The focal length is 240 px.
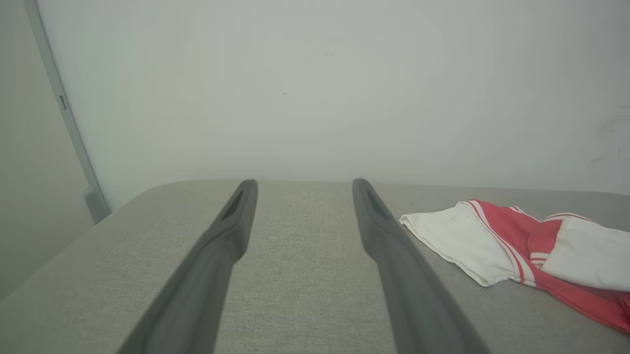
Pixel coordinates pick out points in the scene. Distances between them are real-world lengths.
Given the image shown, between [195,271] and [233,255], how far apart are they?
0.016m

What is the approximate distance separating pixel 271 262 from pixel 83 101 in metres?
0.739

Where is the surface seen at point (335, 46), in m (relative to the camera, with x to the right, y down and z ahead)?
(0.053, -0.283, 0.553)

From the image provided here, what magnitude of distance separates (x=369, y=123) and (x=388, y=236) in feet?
1.887

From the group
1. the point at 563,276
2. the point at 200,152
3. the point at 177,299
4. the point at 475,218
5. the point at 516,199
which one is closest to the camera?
the point at 177,299

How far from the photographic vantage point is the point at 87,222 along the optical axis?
71.6 cm

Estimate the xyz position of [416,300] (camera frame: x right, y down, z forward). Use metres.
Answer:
(0.025, 0.031, 0.057)

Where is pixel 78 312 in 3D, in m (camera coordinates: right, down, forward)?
(-0.246, 0.151, 0.239)

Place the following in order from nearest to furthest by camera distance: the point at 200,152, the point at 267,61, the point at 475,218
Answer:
the point at 475,218 → the point at 267,61 → the point at 200,152

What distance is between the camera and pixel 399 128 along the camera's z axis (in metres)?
0.618

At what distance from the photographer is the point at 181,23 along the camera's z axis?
1.806 feet

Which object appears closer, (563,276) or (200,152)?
(563,276)

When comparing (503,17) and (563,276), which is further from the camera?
(503,17)

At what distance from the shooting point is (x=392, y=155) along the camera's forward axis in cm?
64.9

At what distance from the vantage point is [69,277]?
282 mm

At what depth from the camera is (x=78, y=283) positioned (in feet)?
0.894

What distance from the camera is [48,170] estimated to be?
595 mm

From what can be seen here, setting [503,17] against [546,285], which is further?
[503,17]

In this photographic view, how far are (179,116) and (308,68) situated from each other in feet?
1.195

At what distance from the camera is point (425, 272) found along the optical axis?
0.204 feet

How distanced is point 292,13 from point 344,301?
1.867ft

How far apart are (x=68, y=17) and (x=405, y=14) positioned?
2.649 feet

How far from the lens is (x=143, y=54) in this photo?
22.87 inches
